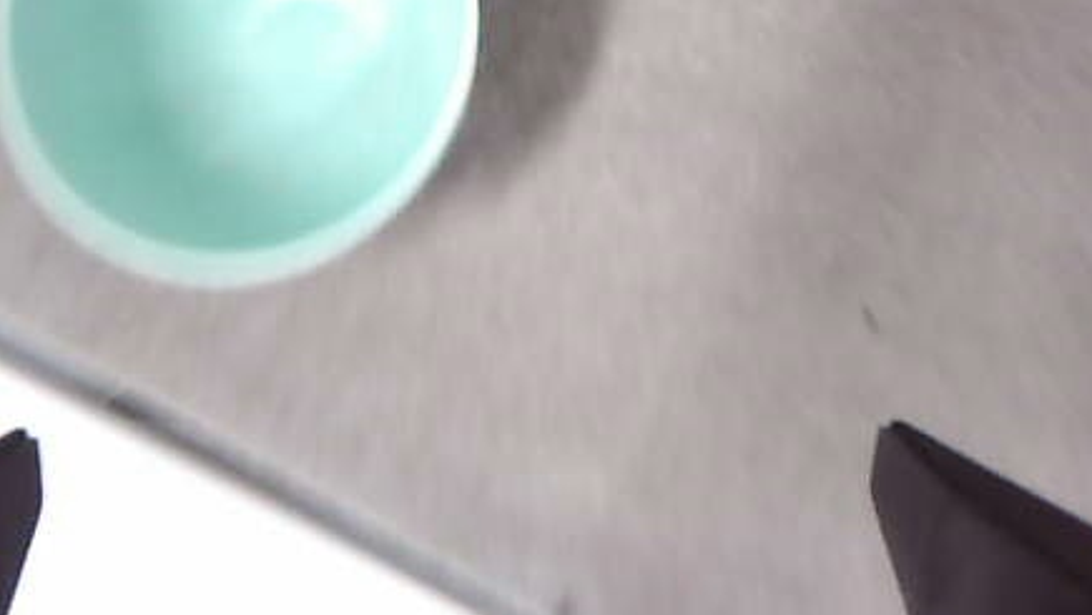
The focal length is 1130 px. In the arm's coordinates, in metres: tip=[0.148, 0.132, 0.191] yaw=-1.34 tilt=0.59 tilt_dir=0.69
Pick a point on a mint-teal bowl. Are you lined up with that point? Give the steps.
Mint-teal bowl: pixel (232, 6)
Where the gripper would land: (649, 407)
Error right in the picture ~ -0.117 m
Error up in the picture ~ 0.112 m
Picture right, in the arm's axes = (cos(yaw), sin(yaw)) = (cos(-1.34), sin(-1.34)) = (0.229, -0.973)
Picture up, in the arm's axes = (-sin(yaw), cos(yaw)) = (0.973, 0.229)
Move = error right * picture right + error up * picture up = -0.117 * (0.229, -0.973) + 0.112 * (0.973, 0.229) = (0.082, 0.139) m
New position = tip + move = (0.148, 0.132) + (0.082, 0.139) = (0.230, 0.271) m
Length of the move = sqrt(0.082**2 + 0.139**2) = 0.161 m
Lined up (within 0.02 m)? 0.161 >= 0.02, so no
